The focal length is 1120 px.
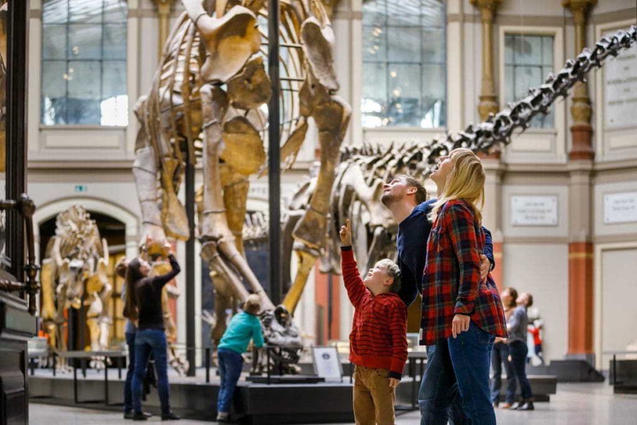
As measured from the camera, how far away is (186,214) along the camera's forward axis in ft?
45.1

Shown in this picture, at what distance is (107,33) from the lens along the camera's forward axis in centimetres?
2558

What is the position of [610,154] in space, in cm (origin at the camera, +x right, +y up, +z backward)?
(649, 129, -2498)

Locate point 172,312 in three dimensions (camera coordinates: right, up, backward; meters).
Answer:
(-3.14, -2.16, -24.19)

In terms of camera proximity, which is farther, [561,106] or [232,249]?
[561,106]

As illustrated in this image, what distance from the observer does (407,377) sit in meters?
12.2

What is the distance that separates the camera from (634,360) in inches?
619

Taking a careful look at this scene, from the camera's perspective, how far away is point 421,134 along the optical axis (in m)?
25.6

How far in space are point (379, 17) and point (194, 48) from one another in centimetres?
1357

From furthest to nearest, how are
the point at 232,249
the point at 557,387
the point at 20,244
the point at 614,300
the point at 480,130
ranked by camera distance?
the point at 614,300, the point at 557,387, the point at 480,130, the point at 232,249, the point at 20,244

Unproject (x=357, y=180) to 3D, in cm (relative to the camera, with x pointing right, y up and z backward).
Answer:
(46, 38, -1336)

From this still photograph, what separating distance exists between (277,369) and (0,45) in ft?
18.9

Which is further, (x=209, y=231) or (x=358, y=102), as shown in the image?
(x=358, y=102)

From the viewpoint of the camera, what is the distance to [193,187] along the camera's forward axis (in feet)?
46.0

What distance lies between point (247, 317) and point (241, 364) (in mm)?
415

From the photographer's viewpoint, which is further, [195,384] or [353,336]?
[195,384]

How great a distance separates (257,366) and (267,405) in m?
0.87

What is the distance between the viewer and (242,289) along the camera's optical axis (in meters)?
10.4

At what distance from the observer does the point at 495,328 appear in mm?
5129

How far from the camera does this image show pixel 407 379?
11.7m

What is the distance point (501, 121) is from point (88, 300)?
8912 millimetres

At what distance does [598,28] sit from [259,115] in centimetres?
1460

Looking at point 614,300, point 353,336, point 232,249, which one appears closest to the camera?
point 353,336
